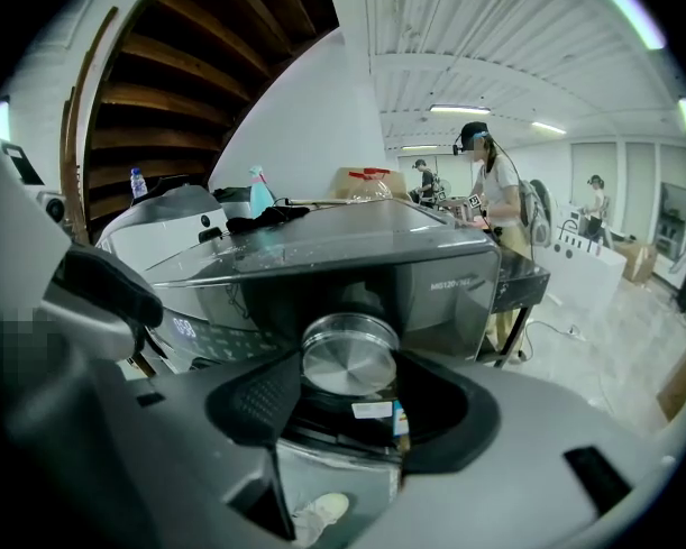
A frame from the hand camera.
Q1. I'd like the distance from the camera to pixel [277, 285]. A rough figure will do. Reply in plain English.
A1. 10 cm, roughly.

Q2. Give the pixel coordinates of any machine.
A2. [438, 274]

